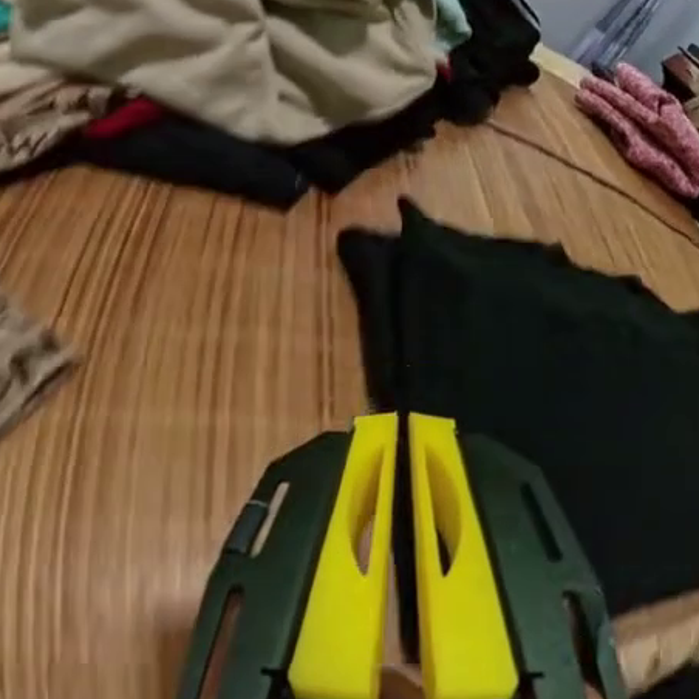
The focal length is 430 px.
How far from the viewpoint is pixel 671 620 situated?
0.28m

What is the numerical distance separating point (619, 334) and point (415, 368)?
295 mm

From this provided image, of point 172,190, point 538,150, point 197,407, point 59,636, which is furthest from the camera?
point 538,150

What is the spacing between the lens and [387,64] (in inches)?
15.84

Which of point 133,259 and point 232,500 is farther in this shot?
point 133,259

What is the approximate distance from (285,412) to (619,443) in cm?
29.4

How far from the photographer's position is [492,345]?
34.3 cm

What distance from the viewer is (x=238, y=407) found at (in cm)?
28.5

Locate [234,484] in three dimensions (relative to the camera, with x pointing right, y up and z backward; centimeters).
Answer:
(-7.2, -8.0, -25.4)

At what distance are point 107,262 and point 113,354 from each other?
0.09m

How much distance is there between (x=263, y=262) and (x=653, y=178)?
108.2 centimetres

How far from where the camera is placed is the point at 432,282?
13.34 inches

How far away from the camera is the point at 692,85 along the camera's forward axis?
1.31m

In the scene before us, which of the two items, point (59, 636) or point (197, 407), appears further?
point (197, 407)

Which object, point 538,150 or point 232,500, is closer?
point 232,500

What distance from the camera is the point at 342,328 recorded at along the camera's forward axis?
0.35 meters

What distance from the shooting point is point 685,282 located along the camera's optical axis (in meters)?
0.67

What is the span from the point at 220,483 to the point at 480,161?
0.56 m

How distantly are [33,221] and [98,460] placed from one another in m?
0.23

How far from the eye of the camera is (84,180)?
36.4 centimetres

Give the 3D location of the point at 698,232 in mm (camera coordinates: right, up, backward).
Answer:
(857, 337, -869)

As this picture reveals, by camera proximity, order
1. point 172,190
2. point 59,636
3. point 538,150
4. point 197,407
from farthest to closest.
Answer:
point 538,150
point 172,190
point 197,407
point 59,636

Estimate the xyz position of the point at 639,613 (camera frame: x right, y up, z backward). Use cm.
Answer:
(25.5, -22.4, -28.0)
